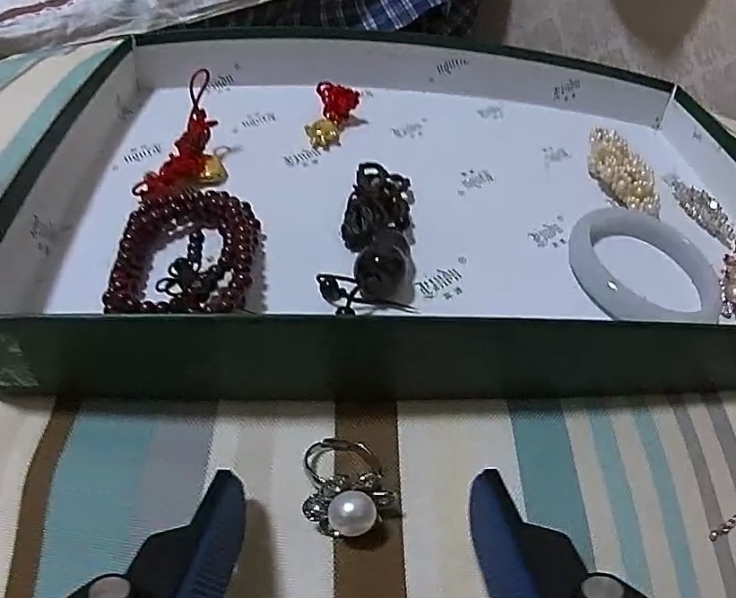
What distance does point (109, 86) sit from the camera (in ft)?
0.781

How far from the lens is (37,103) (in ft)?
0.883

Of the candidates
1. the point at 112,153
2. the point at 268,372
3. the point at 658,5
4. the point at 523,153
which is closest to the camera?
the point at 268,372

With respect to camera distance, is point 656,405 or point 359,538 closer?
point 359,538

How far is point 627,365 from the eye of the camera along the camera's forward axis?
14.9cm

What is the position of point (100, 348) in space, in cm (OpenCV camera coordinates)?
(-6.6, 1.1, 12.5)

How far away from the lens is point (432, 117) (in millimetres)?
279

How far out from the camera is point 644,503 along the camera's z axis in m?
0.137

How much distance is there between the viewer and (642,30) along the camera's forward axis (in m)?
0.751

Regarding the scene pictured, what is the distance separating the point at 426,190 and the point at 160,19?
0.469 metres

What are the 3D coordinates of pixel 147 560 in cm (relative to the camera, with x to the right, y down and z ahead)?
(-3.7, 4.3, 7.9)

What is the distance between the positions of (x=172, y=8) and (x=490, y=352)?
1.891ft

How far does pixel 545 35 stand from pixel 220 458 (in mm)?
981

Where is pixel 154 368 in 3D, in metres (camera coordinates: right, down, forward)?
(-0.054, 0.017, 0.133)

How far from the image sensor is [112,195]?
0.686 feet

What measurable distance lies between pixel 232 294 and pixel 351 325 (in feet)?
0.177

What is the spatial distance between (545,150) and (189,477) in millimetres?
232

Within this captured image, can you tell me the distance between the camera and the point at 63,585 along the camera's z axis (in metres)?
0.104

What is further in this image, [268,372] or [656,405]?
[656,405]

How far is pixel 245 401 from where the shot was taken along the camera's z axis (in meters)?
0.148

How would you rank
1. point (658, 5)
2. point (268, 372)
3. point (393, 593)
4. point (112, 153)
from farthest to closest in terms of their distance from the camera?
point (658, 5)
point (112, 153)
point (268, 372)
point (393, 593)

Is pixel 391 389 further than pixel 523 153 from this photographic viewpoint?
No
